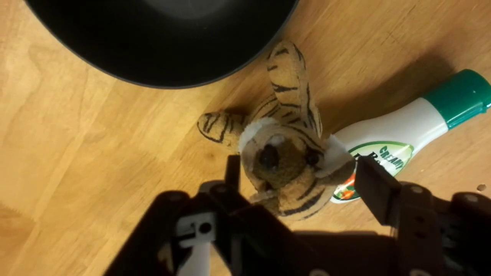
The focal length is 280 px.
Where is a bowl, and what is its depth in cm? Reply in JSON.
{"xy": [171, 44], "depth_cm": 21.5}
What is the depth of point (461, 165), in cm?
27.4
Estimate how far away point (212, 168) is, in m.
0.28
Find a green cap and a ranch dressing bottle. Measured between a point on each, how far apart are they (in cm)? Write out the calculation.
Green cap: pixel (459, 98), depth ≈ 21.1 cm
Ranch dressing bottle: pixel (389, 137), depth ≈ 22.1 cm
Difference in the image plane ≈ 5.5 cm
Depth difference = 22.1 - 21.1 = 1.0 cm
Distance = √(difference in the image plane² + depth difference²) = √(5.5² + 1.0²) = 5.6 cm
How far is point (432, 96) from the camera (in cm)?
22.0
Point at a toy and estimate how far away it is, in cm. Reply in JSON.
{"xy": [297, 164], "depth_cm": 15.0}
